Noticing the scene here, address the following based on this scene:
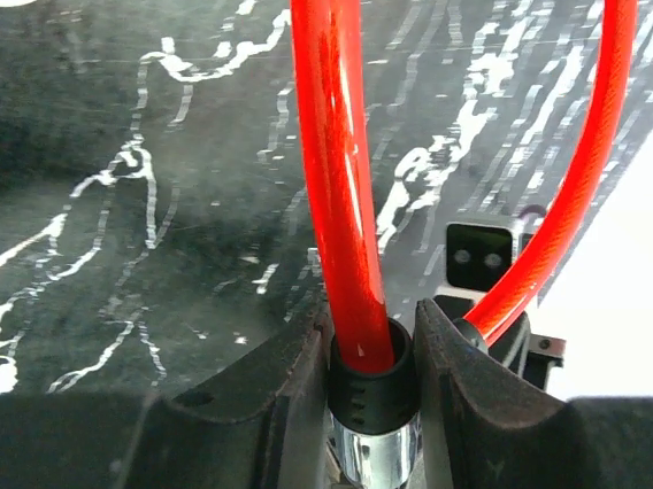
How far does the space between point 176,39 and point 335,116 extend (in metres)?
0.077

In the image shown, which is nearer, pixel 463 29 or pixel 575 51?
pixel 463 29

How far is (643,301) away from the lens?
655 mm

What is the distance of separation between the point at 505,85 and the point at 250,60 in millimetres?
183

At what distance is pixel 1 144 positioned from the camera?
0.425ft

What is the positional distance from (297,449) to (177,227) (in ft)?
0.385

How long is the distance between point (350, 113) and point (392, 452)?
88 mm

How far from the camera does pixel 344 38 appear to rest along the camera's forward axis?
8.4 cm

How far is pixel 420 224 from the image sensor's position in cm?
30.4

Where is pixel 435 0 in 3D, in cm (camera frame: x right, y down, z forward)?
(4.6, -10.3, 20.5)

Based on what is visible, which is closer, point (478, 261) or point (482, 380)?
point (482, 380)

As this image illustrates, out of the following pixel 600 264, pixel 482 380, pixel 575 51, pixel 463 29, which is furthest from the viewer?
pixel 600 264

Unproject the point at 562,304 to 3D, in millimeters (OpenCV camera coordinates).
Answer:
(360, 92, 719)

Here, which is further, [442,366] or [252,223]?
[252,223]

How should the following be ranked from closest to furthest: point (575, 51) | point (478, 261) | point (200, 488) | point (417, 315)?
point (200, 488) < point (417, 315) < point (478, 261) < point (575, 51)

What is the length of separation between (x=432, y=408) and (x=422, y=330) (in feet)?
0.088

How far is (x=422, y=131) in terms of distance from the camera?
0.251 meters

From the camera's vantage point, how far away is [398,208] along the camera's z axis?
276 millimetres

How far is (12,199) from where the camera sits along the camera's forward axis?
0.454ft

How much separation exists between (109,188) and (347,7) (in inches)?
3.98

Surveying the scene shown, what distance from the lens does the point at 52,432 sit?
3.4 centimetres

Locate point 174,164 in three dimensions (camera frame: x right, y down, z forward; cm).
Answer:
(-4.8, -2.5, 16.5)

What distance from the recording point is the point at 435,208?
30.6cm
